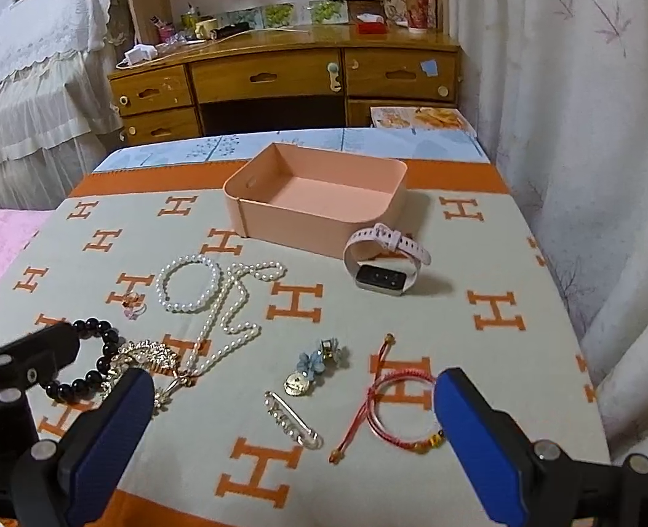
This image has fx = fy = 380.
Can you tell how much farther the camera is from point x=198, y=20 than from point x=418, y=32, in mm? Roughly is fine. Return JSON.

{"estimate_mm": 255}

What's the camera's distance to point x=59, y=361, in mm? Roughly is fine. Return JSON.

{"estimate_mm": 115}

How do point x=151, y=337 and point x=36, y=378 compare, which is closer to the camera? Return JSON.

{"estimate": "point x=36, y=378"}

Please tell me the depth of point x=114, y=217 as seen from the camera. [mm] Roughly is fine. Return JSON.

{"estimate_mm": 450}

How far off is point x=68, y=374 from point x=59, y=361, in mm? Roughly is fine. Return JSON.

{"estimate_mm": 205}

